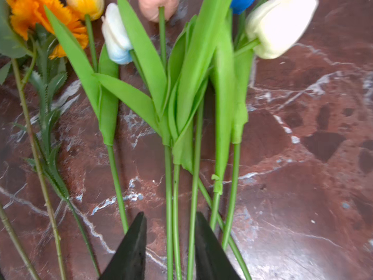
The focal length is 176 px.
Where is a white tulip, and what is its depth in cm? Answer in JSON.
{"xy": [277, 22], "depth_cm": 12.2}
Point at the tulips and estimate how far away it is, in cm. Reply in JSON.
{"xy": [194, 74], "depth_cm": 11.8}
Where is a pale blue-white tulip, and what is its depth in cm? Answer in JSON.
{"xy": [116, 37], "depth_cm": 14.6}
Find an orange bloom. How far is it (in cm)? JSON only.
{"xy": [36, 12], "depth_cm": 14.1}
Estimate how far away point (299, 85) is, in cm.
15.1
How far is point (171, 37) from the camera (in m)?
0.17
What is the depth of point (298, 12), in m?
0.12
